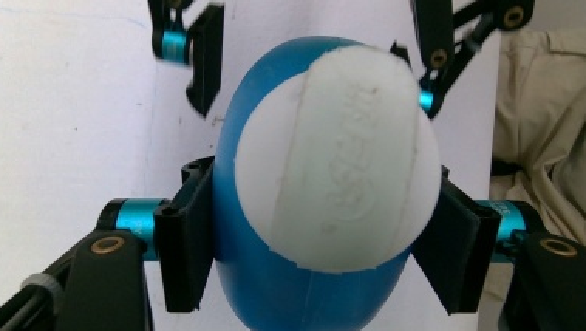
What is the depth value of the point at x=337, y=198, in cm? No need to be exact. That's 7 cm.
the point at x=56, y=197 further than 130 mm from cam Yes.
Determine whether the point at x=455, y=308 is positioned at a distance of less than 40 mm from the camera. No.
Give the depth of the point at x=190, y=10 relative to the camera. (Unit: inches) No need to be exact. Close to 12 in.
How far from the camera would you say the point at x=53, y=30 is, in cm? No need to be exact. Depth: 29 cm.
